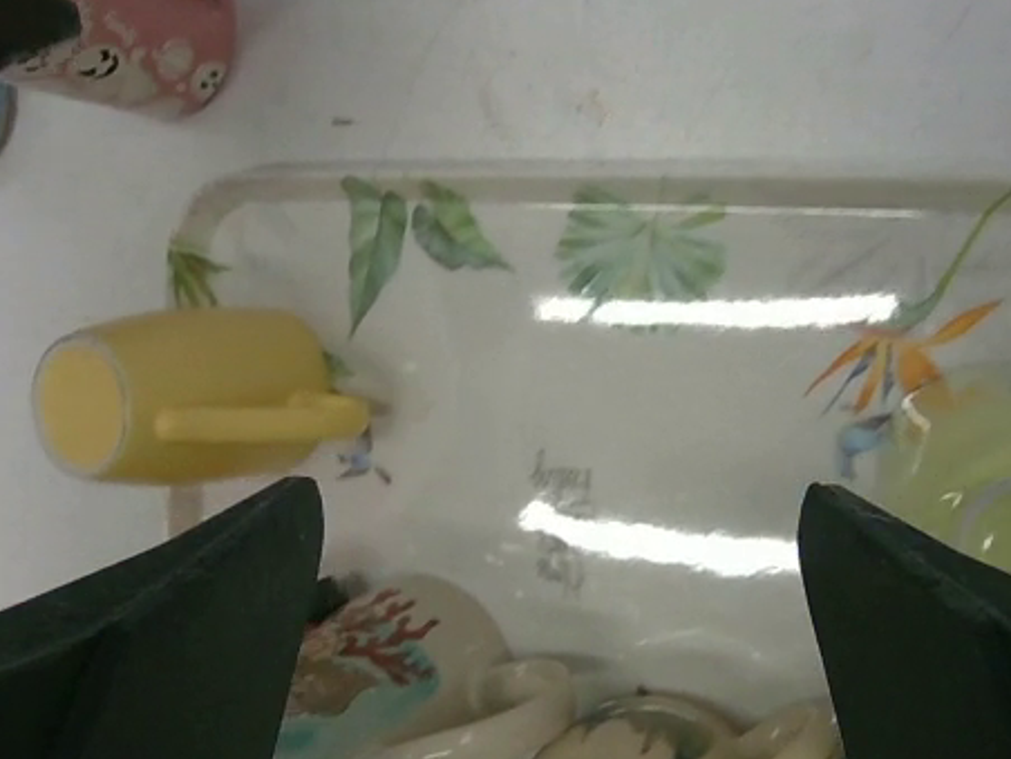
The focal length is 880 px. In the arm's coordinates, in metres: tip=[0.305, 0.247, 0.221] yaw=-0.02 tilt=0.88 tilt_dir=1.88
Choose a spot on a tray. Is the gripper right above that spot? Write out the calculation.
Tray: pixel (560, 500)
Where the gripper would land: (763, 408)
Offset right in the image ≈ -0.086 m
Offset up in the image ≈ -0.042 m
Image right, in the arm's axes = (cos(yaw), sin(yaw)) = (cos(-0.02), sin(-0.02)) = (1.000, -0.020)
Image up, in the arm's axes = (-sin(yaw), cos(yaw)) = (0.020, 1.000)
Move = offset right * image right + offset up * image up = -0.086 * (1.000, -0.020) + (-0.042) * (0.020, 1.000) = (-0.087, -0.040) m
New position = tip + move = (0.305, 0.247) + (-0.087, -0.040) = (0.218, 0.207) m
Length of the move = sqrt((-0.087)^2 + (-0.040)^2) = 0.096 m
Lined up (within 0.02 m)? 0.096 >= 0.02, so no
